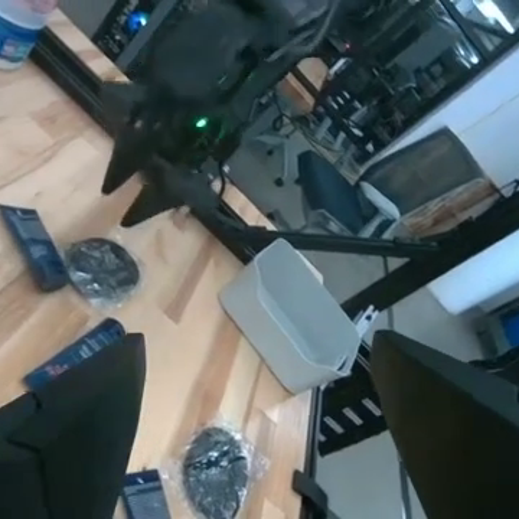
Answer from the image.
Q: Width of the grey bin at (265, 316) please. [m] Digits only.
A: 0.186
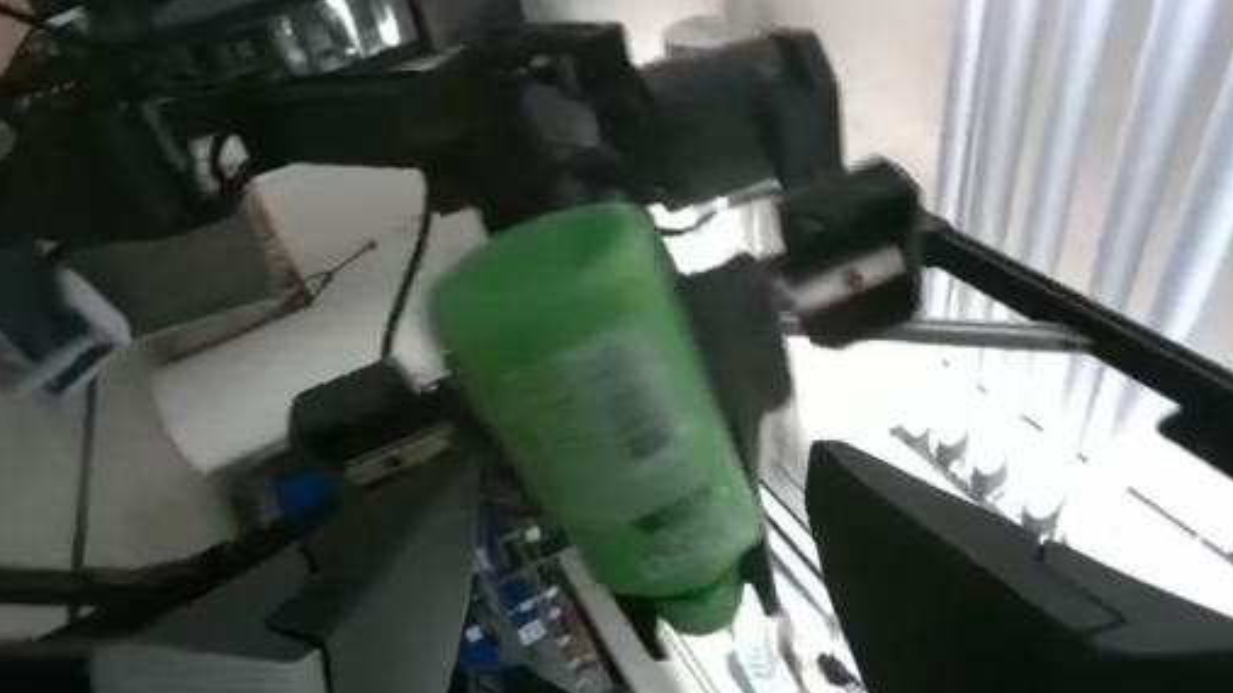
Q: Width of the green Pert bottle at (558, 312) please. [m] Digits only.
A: 0.037
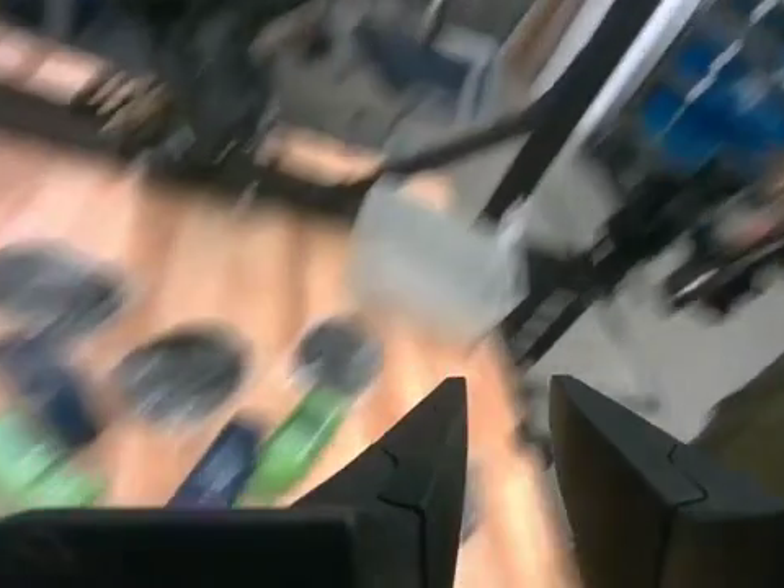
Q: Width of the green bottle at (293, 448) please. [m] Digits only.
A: 0.037
